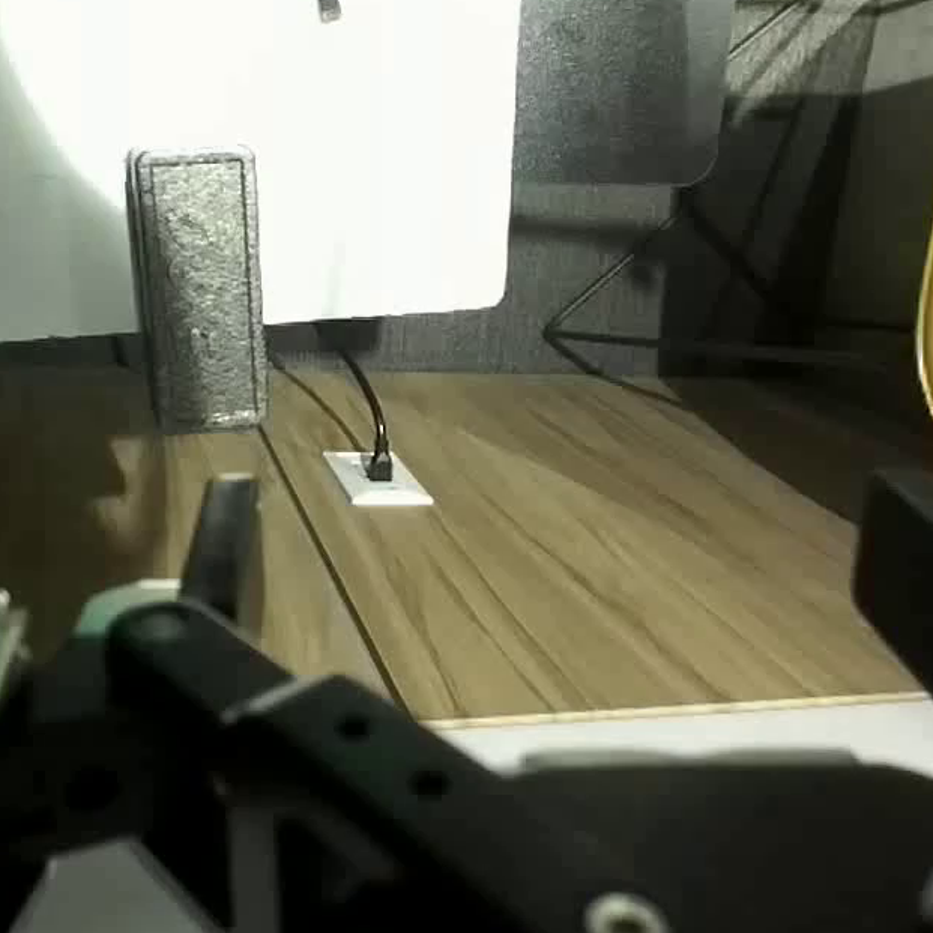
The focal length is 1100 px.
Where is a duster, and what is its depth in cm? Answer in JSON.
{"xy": [203, 292], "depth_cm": 47.1}
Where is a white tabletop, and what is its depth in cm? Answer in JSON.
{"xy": [385, 158], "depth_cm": 49.0}
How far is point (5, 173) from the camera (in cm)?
45.7
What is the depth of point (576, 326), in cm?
168.0
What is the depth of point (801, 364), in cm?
169.6
